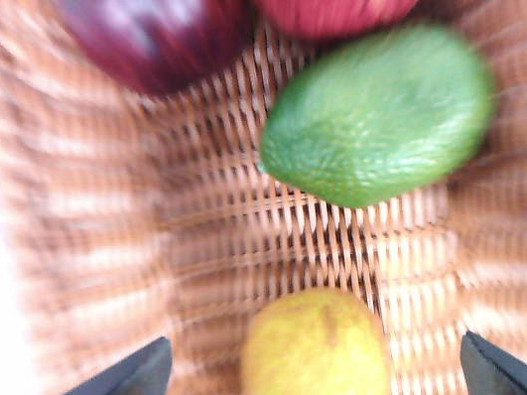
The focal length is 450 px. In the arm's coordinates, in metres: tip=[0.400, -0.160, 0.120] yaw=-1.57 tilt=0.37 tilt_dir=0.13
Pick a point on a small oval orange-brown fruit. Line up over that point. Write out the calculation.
Small oval orange-brown fruit: at (316, 377)
Spot straight below the gripper: (326, 325)
Gap right in the picture ≈ -0.003 m
Gap up in the picture ≈ -0.018 m
Picture right, in the arm's axes = (cos(yaw), sin(yaw)) = (cos(-1.57), sin(-1.57)) = (0.001, -1.000)
Picture up, in the arm's axes = (-sin(yaw), cos(yaw)) = (1.000, 0.001)
Move = gap right · picture right + gap up · picture up = -0.003 · (0.001, -1.000) + (-0.018) · (1.000, 0.001) = (-0.018, 0.003) m
Goal = tip + move = (0.400, -0.160) + (-0.018, 0.003) = (0.382, -0.157) m
Length of the move = √((-0.018)² + 0.003²) = 0.018 m
Already lined up (within 0.02 m)? 0.018 < 0.02, so yes
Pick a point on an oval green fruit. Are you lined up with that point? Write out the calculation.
Oval green fruit: at (379, 116)
Spot straight below the gripper: (326, 325)
Gap right in the picture ≈ 0.019 m
Gap up in the picture ≈ 0.069 m
Picture right, in the arm's axes = (cos(yaw), sin(yaw)) = (cos(-1.57), sin(-1.57)) = (0.001, -1.000)
Picture up, in the arm's axes = (-sin(yaw), cos(yaw)) = (1.000, 0.001)
Move = gap right · picture right + gap up · picture up = 0.019 · (0.001, -1.000) + 0.069 · (1.000, 0.001) = (0.069, -0.019) m
Goal = tip + move = (0.400, -0.160) + (0.069, -0.019) = (0.469, -0.179) m
Length of the move = √(0.069² + (-0.019)²) = 0.072 m
Lined up (within 0.02 m)? 0.072 ≥ 0.02, so no
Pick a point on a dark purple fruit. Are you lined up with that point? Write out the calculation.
Dark purple fruit: at (153, 41)
Spot straight below the gripper: (326, 325)
Gap right in the picture ≈ -0.055 m
Gap up in the picture ≈ 0.095 m
Picture right, in the arm's axes = (cos(yaw), sin(yaw)) = (cos(-1.57), sin(-1.57)) = (0.001, -1.000)
Picture up, in the arm's axes = (-sin(yaw), cos(yaw)) = (1.000, 0.001)
Move = gap right · picture right + gap up · picture up = -0.055 · (0.001, -1.000) + 0.095 · (1.000, 0.001) = (0.095, 0.055) m
Goal = tip + move = (0.400, -0.160) + (0.095, 0.055) = (0.495, -0.105) m
Length of the move = √(0.095² + 0.055²) = 0.110 m
Lined up (within 0.02 m)? 0.110 ≥ 0.02, so no
